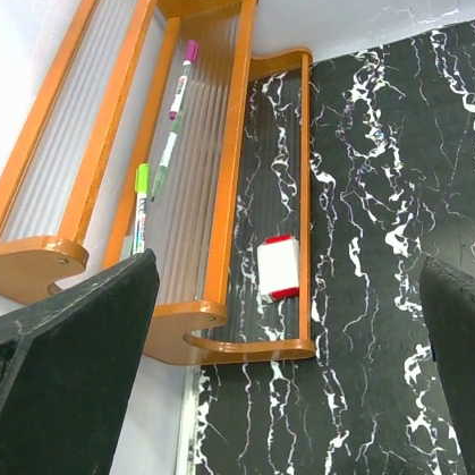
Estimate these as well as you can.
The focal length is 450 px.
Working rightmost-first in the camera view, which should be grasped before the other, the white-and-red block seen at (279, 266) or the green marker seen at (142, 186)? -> the white-and-red block
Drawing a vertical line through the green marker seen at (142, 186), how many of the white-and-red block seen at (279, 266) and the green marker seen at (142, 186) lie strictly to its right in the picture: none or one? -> one
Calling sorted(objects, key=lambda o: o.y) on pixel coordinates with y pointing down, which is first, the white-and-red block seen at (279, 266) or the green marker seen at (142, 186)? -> the green marker
